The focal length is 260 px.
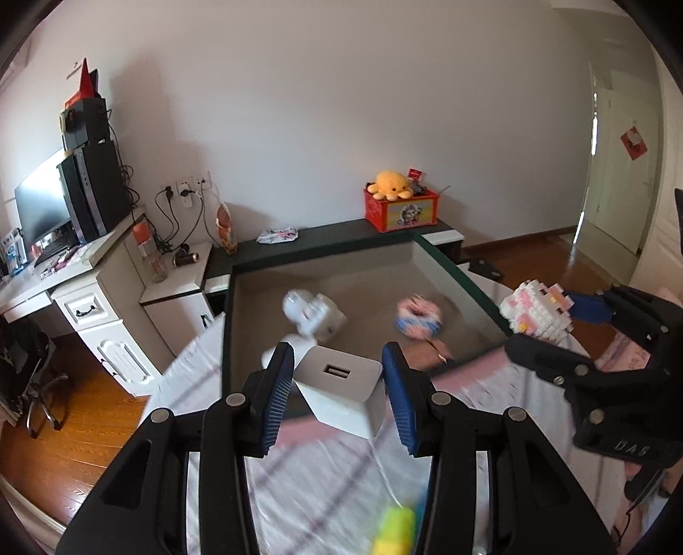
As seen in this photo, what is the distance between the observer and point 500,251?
68.95 inches

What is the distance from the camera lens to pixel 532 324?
10.9 centimetres

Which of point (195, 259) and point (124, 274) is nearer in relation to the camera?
point (124, 274)

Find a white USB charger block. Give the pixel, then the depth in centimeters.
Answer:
[342,392], 10.2 centimeters

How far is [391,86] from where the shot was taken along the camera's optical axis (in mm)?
1003

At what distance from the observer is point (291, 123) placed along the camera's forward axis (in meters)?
1.007

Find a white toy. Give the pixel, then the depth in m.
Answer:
[313,316], 0.268 m

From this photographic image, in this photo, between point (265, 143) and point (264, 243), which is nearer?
point (265, 143)

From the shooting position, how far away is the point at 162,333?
3.160ft

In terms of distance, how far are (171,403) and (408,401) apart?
10.57 inches

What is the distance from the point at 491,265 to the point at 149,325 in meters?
2.007

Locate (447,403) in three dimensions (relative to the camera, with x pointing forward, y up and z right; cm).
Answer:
(7.3, -3.9, 3.6)

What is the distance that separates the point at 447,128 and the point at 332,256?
1.306 meters

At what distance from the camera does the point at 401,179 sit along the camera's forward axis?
1.099m

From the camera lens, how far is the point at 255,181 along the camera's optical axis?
3.646 ft

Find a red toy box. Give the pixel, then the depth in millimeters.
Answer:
(401, 209), 1154 millimeters

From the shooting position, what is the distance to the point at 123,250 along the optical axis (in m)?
0.772

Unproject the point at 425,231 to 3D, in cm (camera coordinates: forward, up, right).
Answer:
(119.7, 24.0, 43.3)

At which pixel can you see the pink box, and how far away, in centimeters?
(465,375), 20.8 centimeters

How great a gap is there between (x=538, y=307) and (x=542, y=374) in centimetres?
3.6

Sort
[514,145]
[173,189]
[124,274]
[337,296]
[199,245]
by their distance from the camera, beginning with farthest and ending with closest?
[514,145] → [199,245] → [173,189] → [124,274] → [337,296]
